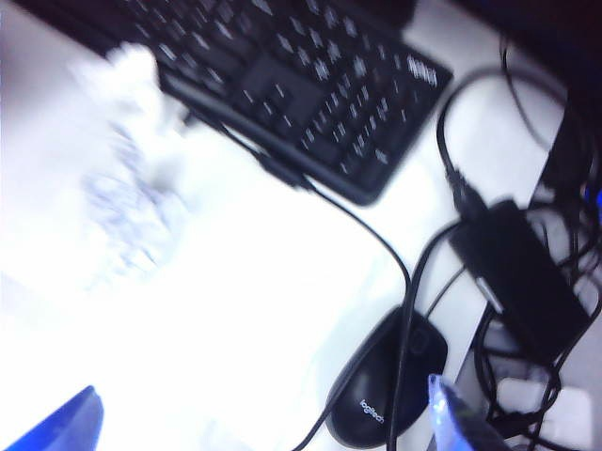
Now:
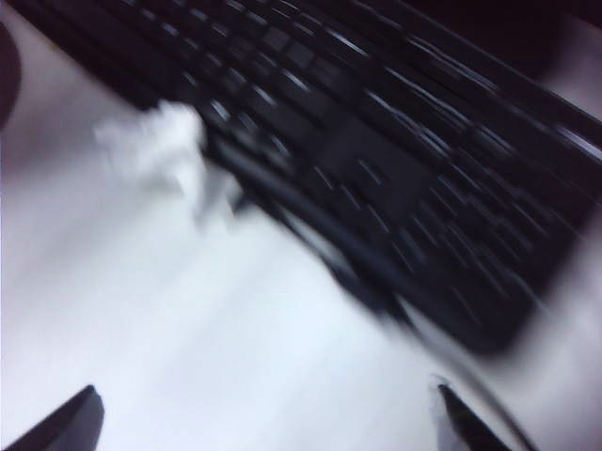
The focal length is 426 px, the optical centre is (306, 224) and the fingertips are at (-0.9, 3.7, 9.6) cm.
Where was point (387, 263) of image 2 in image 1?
[297, 152]
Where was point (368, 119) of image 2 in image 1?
[276, 56]
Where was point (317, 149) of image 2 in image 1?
[241, 77]
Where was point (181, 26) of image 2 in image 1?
out of view
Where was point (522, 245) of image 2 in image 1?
[383, 135]
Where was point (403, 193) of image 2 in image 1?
[305, 105]
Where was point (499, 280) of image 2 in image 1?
[371, 158]
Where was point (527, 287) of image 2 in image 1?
[388, 161]
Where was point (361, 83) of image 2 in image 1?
[270, 31]
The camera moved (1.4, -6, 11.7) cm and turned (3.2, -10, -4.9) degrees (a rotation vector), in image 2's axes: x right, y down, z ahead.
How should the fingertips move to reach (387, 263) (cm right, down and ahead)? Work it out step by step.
Match in image 1: (297, 152)
Lens distortion: small
With the camera's turn undone = (297, 152) rotated by (-3.2, 10, 4.9) degrees = (377, 178)
Disparity in y = 178 - 263 = -85 px
Pixels from centre = 178 - 224 = -46 px
Depth = (focal length * move down - pixels from centre * move ahead) / disparity = (426 * (-6) - (-46) * 11.7) / (-85) = (-2556 - (-538.2)) / (-85) = -2017.8 / (-85) = 23.7 cm
Right of the camera = (x - centre x) * depth / focal length = (387 - 306) * 23.7 / 426 = 4.5 cm
Down from the camera = (y - centre y) * depth / focal length = (263 - 224) * 23.7 / 426 = 2.2 cm
From the fingertips = (right, down, depth) - fingertips = (4.5, 2.2, 23.7) - (-0.9, 3.7, 9.6) = (5.4, -1.5, 14.1) cm
Between the fingers? no
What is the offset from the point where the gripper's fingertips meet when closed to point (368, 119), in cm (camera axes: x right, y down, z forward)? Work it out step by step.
Match in image 1: (276, 56)
Lens distortion: small
With the camera's turn undone = (276, 56) rotated by (-3.2, 10, 4.9) degrees = (364, 83)
Disparity in y = 83 - 119 = -36 px
Pixels from centre = 83 - 224 = -141 px
Depth = (focal length * move down - pixels from centre * move ahead) / disparity = (426 * (-6) - (-141) * 11.7) / (-36) = (-2556 - (-1649.7)) / (-36) = -906.3 / (-36) = 25.2 cm
Right of the camera = (x - centre x) * depth / focal length = (368 - 306) * 25.2 / 426 = 3.7 cm
Down from the camera = (y - centre y) * depth / focal length = (119 - 224) * 25.2 / 426 = -6.2 cm
From the fingertips = (right, down, depth) - fingertips = (3.7, -6.2, 25.2) - (-0.9, 3.7, 9.6) = (4.6, -9.9, 15.6) cm
Between the fingers? no
